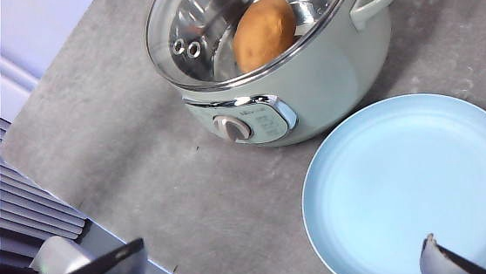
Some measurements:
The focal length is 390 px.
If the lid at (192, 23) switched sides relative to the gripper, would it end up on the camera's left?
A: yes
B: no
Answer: B
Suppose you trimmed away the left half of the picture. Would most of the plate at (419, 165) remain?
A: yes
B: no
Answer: A
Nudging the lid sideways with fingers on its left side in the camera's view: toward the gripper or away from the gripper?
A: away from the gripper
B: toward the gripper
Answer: B
